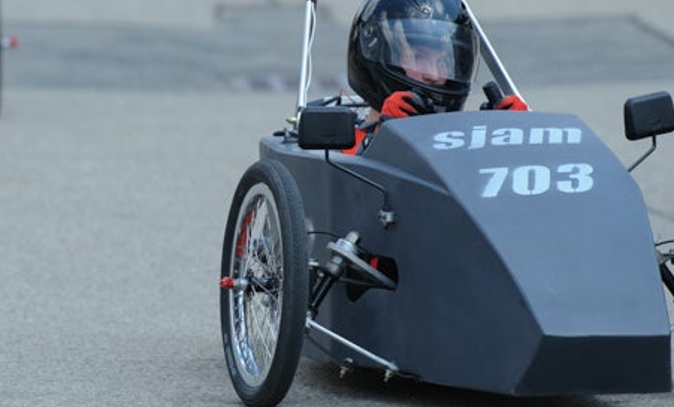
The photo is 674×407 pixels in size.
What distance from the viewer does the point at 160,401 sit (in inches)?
531

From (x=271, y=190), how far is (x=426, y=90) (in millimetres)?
1616

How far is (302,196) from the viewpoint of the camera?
579 inches

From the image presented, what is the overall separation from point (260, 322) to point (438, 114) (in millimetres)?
924

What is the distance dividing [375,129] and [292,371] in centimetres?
231

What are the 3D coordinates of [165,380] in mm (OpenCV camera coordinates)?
(-602, 621, 14174)

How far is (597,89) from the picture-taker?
30.8 meters

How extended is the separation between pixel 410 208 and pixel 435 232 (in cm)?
26

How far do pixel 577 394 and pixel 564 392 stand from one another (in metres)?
0.36

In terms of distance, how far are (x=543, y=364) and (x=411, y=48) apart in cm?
271

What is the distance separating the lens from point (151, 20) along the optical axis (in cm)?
3831

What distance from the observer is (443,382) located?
506 inches

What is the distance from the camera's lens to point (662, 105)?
13.9 meters

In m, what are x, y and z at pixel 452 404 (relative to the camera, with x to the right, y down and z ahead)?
(0.38, 0.66, 13.37)

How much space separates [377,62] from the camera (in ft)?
48.1

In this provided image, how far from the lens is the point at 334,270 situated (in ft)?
44.2

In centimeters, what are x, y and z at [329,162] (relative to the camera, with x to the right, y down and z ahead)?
(-3, -14, 1392)

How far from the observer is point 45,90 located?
104 ft
